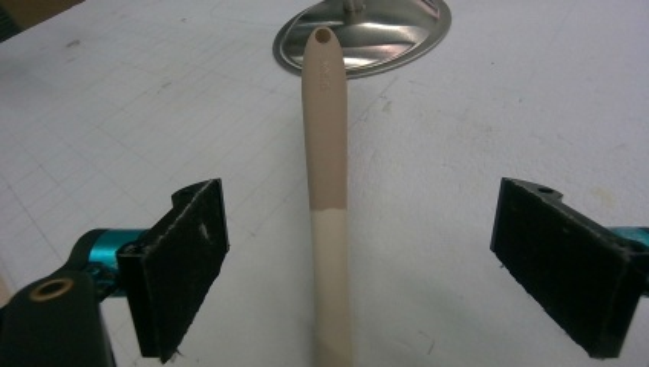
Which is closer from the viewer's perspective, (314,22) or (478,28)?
(478,28)

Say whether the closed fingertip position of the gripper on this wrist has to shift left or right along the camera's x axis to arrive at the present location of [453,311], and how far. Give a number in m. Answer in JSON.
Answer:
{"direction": "right", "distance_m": 0.040}

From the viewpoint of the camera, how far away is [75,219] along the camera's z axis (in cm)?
20.4

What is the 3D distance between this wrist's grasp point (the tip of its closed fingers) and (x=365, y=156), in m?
0.08

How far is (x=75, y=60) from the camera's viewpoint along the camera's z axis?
0.38 meters

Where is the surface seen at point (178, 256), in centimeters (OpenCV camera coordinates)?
(-3.2, 1.6, 7.2)

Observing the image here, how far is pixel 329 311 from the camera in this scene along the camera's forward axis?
0.431ft

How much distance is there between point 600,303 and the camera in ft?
0.20

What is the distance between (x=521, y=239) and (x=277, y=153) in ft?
0.47

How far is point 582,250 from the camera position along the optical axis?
66 millimetres

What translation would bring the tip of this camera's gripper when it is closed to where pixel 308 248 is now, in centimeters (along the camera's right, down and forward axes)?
(-1.6, 2.4, 4.3)

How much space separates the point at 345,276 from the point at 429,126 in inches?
3.98

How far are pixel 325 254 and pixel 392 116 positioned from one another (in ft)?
0.33

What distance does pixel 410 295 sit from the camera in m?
0.13

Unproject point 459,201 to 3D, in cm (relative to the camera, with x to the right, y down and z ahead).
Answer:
(6.3, 0.8, 15.4)

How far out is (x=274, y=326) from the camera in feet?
0.44

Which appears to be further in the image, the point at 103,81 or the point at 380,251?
the point at 103,81

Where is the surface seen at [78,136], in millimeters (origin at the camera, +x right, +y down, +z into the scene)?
(-197, -37, 265)

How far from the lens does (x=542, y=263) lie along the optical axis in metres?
0.08

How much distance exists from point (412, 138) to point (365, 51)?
3.71 inches

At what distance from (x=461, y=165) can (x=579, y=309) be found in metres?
0.11

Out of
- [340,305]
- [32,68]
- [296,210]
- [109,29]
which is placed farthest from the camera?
[109,29]

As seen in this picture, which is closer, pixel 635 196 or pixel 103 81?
pixel 635 196

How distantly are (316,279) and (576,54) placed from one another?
0.21 meters

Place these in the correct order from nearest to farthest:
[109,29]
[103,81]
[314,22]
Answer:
1. [314,22]
2. [103,81]
3. [109,29]

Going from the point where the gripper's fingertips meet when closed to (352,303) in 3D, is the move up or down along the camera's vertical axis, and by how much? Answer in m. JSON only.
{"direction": "down", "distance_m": 0.042}

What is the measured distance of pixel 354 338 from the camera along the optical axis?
12.6 cm
